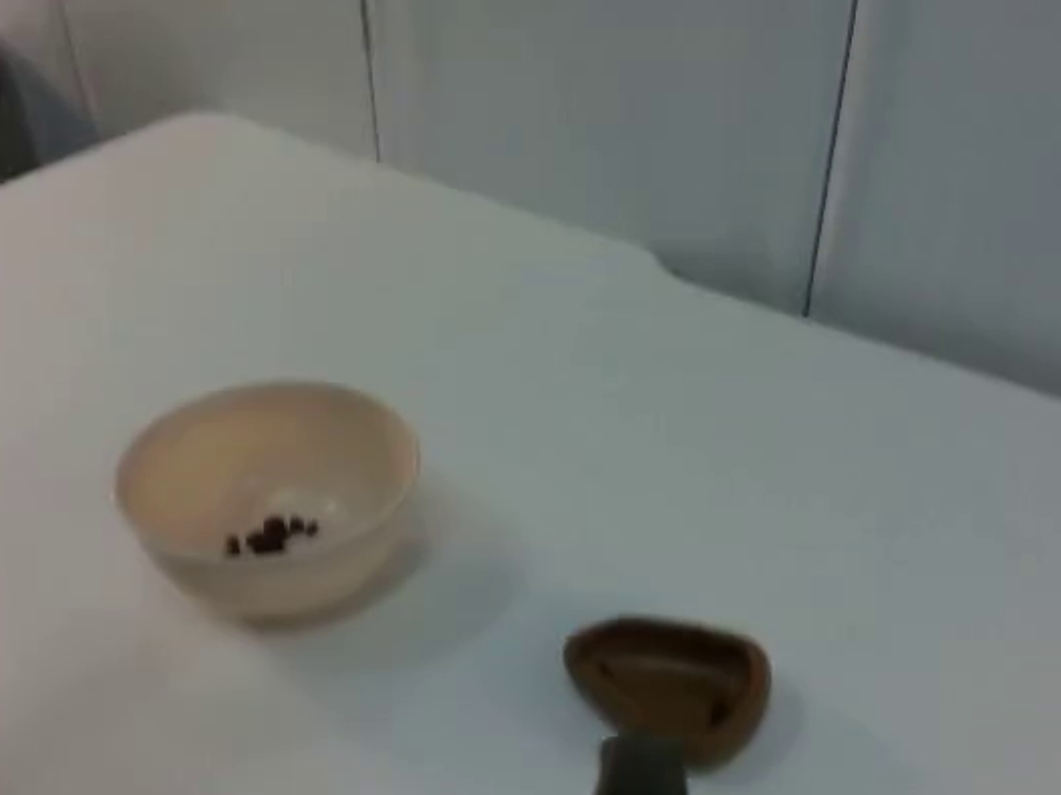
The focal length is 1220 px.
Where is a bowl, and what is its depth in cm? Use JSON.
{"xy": [266, 492], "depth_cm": 66.5}
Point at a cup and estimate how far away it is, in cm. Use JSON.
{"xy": [669, 685], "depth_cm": 55.9}
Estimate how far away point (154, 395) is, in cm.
75.9
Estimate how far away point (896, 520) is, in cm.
67.3
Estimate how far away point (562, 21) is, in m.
0.864
